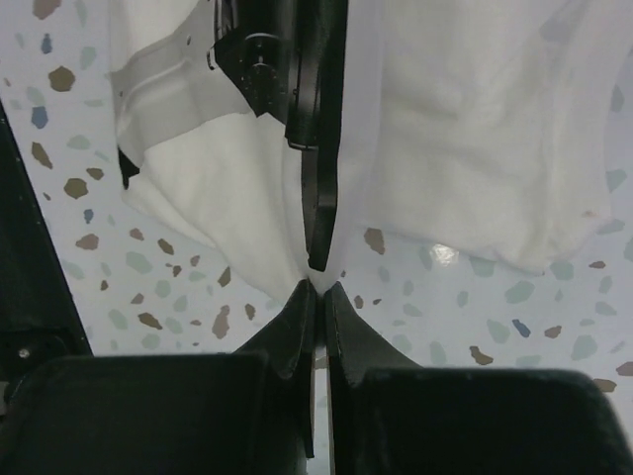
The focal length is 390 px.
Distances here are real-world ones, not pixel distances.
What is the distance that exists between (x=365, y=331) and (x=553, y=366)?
22.9cm

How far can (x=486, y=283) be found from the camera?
0.817ft

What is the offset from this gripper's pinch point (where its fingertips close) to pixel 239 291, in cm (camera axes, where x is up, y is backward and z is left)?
(-1.6, -13.1, 5.9)

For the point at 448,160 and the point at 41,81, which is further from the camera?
the point at 41,81

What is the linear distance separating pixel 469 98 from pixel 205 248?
0.192 m

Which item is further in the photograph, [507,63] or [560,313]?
[560,313]

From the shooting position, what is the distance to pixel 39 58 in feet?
0.794

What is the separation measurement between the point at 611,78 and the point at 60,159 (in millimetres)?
338

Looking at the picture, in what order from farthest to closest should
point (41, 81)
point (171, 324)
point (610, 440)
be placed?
point (171, 324)
point (41, 81)
point (610, 440)

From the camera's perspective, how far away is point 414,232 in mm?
244

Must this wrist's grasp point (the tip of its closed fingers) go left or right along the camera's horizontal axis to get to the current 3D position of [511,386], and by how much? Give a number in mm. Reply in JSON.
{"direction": "right", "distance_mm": 17}

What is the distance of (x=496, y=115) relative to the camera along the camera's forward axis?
213 mm

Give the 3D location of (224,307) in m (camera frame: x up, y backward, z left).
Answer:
(-0.047, -0.287, 0.074)

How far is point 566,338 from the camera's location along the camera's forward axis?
25.4cm

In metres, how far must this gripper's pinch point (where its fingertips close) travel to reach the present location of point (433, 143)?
0.124

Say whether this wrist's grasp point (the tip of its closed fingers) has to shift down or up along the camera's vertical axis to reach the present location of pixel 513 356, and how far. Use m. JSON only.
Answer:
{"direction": "down", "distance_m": 0.060}

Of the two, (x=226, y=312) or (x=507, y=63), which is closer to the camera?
(x=507, y=63)

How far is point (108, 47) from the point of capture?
23.3 cm

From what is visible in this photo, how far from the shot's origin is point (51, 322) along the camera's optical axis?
31.5 centimetres

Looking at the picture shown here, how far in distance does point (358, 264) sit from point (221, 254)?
9.5 cm

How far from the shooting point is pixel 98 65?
0.238 meters

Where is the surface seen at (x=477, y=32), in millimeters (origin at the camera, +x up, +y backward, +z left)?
(110, -201, -80)

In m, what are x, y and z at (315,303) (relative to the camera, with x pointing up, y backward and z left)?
(-0.019, -0.123, 0.003)

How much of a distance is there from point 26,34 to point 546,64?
30.4cm

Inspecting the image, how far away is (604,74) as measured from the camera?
198 mm

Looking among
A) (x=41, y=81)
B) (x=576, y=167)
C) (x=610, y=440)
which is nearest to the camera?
(x=610, y=440)

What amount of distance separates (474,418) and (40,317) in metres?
0.377
